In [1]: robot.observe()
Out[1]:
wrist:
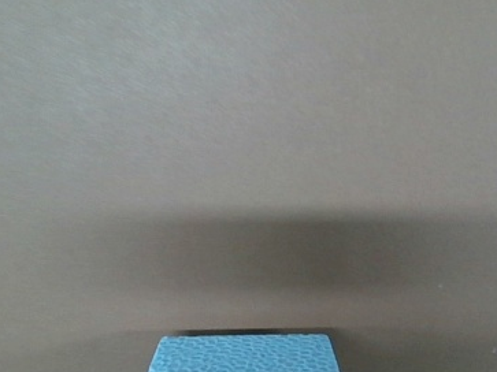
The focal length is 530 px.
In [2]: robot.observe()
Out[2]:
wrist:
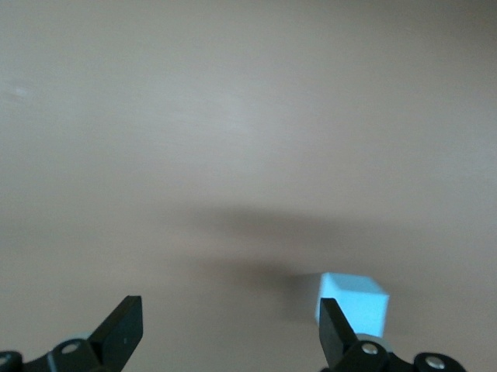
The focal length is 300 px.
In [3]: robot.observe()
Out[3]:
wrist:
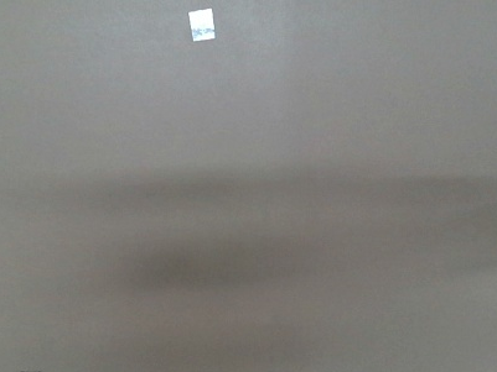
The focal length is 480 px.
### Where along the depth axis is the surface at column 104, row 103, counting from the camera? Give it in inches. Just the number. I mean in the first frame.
7.7

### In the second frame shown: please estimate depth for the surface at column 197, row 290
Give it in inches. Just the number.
15.6

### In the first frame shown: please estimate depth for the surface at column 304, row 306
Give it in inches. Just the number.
7.8

